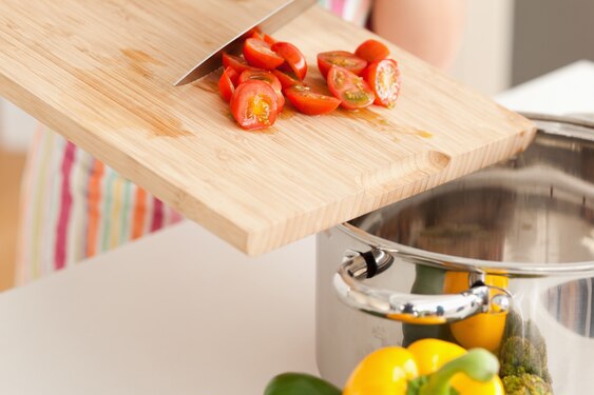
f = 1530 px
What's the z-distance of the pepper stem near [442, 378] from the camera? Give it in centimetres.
About 74.5 cm
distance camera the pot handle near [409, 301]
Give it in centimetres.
About 77.6 cm
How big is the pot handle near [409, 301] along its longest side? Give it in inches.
About 3.5 in
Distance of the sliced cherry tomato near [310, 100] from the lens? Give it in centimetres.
About 89.0 cm
